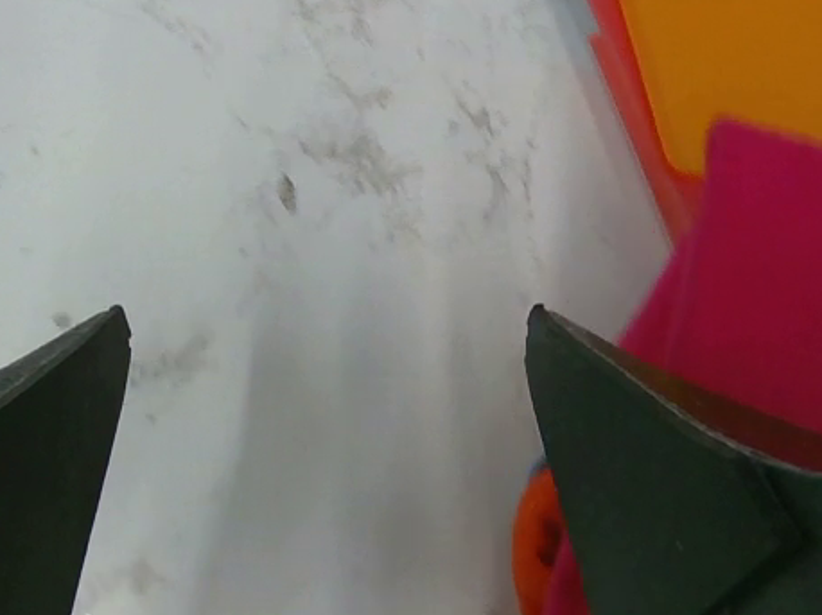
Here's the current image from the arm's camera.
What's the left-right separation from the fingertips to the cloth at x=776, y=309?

Something like 90 millimeters right.

